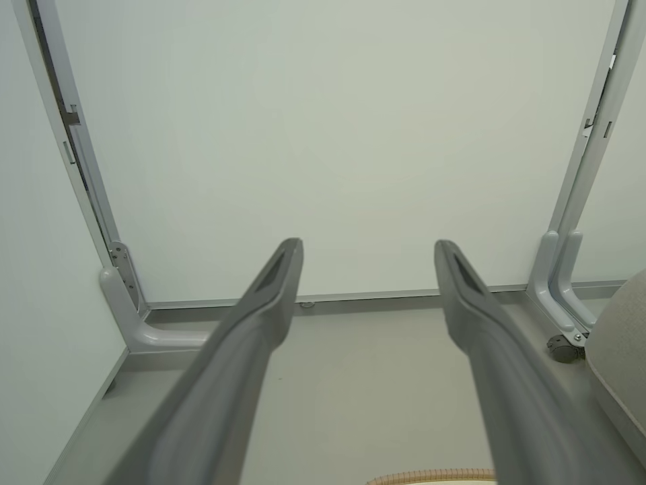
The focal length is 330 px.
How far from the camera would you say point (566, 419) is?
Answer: 5 centimetres
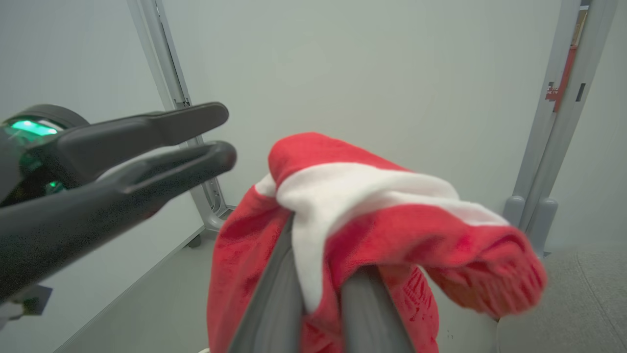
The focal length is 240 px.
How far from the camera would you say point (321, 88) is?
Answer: 63 centimetres
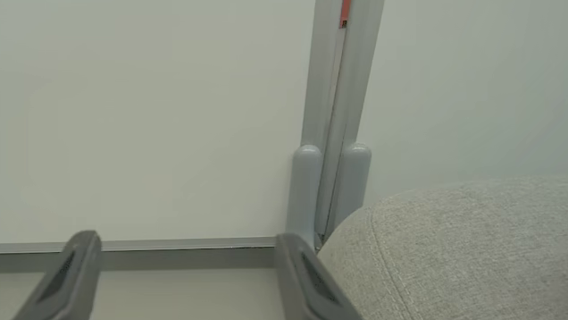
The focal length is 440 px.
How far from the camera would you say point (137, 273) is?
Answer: 69 centimetres
